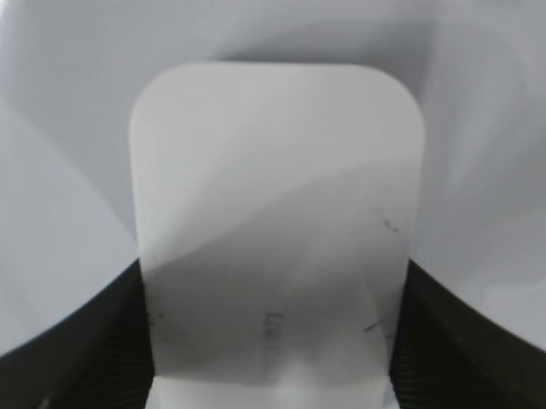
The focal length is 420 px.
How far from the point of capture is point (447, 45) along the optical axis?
0.342 feet

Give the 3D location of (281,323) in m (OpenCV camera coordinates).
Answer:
(0.002, 0.032, 0.100)

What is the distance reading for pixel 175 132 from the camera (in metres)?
0.086

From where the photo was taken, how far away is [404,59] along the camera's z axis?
106 mm

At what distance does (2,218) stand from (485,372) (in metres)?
0.143

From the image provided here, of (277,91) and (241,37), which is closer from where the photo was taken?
(277,91)

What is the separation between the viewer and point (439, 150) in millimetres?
116

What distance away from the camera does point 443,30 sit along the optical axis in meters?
0.103

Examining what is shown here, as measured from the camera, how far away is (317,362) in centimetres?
10.4

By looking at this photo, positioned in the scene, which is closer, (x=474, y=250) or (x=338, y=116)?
(x=338, y=116)

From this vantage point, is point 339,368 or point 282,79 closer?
point 282,79

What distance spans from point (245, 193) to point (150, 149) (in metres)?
0.022

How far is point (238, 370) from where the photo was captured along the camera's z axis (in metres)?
0.105

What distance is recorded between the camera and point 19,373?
0.217ft

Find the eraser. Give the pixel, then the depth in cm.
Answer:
(273, 169), 8.9 cm

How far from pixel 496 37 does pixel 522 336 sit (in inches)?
3.98

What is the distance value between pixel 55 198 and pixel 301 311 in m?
0.087

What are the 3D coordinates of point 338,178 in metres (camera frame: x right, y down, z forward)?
(0.013, -0.002, 0.089)
